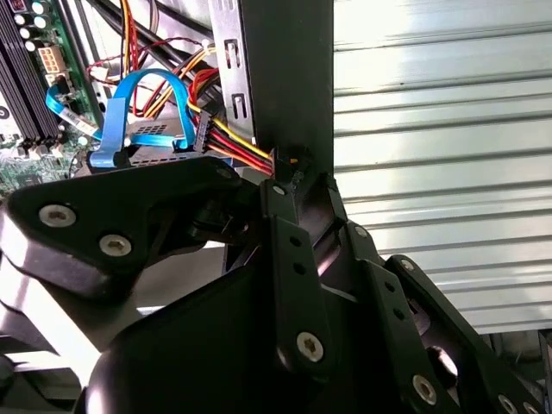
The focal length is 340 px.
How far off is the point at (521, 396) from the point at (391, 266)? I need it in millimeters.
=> approx. 49 millimeters
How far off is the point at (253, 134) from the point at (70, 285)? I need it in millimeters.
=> approx. 112 millimeters
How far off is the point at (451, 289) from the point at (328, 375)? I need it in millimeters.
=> approx. 466 millimeters
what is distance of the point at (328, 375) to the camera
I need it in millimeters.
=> approx. 61 millimeters
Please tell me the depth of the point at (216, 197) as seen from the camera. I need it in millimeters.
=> approx. 106 millimeters
